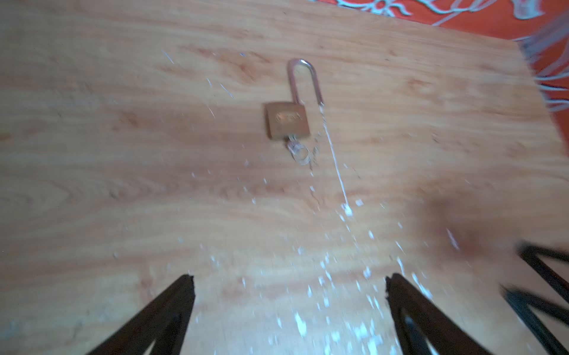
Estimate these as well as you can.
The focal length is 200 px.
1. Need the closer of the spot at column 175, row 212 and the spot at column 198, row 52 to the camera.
The spot at column 175, row 212.
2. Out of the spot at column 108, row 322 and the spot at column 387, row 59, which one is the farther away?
The spot at column 387, row 59.
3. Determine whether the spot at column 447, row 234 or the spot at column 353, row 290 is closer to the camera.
The spot at column 353, row 290.
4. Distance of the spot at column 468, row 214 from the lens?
Roughly 32.3 centimetres.
